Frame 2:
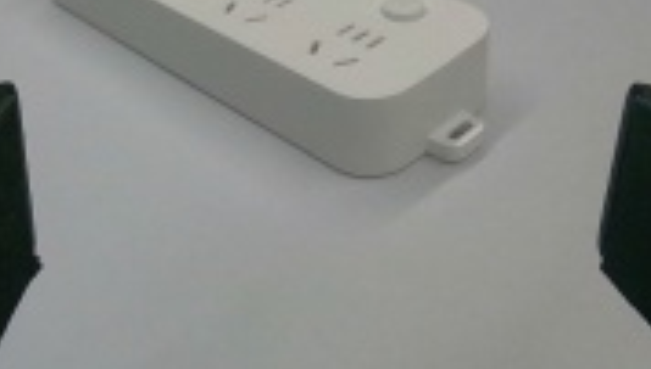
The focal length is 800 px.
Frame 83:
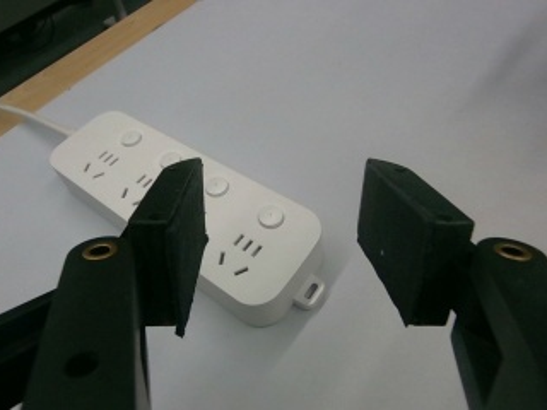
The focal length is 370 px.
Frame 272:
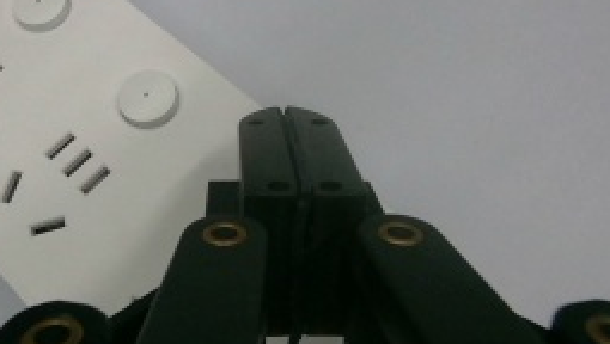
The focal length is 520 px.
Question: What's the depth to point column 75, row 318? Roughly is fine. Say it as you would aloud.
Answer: six centimetres

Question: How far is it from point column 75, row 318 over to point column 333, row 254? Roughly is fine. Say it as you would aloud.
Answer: four centimetres

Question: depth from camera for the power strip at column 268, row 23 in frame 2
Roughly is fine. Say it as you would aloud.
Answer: twenty-seven centimetres

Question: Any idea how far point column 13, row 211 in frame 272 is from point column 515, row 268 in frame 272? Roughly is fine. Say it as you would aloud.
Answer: thirteen centimetres

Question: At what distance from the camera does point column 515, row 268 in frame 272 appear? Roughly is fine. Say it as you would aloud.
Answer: fourteen centimetres

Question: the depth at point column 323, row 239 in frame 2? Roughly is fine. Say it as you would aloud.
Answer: twenty-four centimetres

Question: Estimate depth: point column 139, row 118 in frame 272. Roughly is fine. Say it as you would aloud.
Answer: twelve centimetres

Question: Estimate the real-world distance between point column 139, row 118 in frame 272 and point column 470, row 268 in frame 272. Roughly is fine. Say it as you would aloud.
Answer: eight centimetres

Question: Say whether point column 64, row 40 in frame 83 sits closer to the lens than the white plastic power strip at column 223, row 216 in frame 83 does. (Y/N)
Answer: N

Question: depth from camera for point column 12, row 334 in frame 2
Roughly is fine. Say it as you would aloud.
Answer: twenty-two centimetres

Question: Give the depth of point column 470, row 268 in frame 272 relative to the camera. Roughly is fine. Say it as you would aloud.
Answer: seven centimetres

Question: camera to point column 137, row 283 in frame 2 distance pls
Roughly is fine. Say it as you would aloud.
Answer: twenty-three centimetres

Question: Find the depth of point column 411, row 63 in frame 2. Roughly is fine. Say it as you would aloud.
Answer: twenty-five centimetres

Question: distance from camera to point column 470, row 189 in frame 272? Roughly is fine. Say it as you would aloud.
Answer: fifteen centimetres

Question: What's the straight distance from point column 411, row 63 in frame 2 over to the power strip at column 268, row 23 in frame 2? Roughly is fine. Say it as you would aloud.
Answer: five centimetres

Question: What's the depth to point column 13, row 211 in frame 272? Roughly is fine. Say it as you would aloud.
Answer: eleven centimetres

